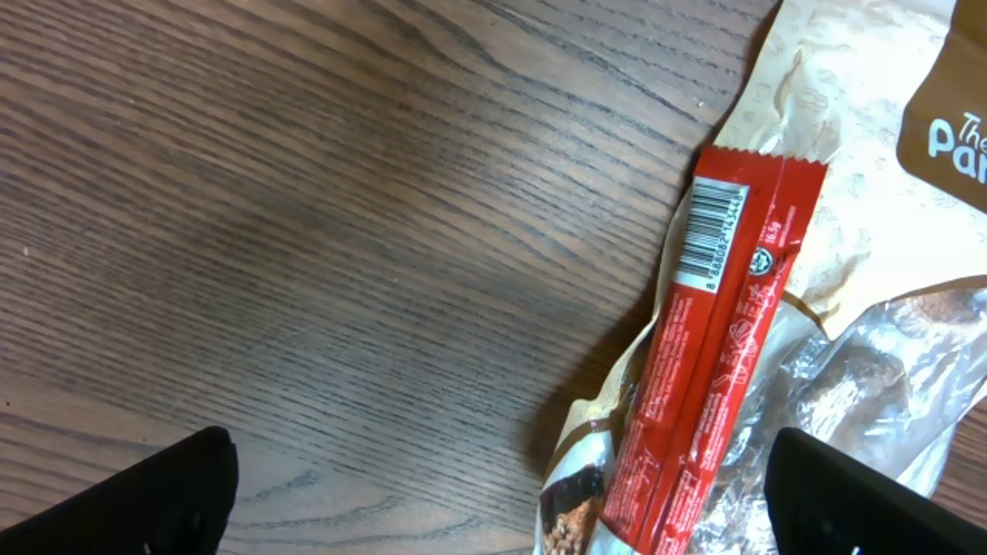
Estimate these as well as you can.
(1) Hey, is the hand aimed at the red wrapper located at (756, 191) to within about 0.04 m?
Solution: no
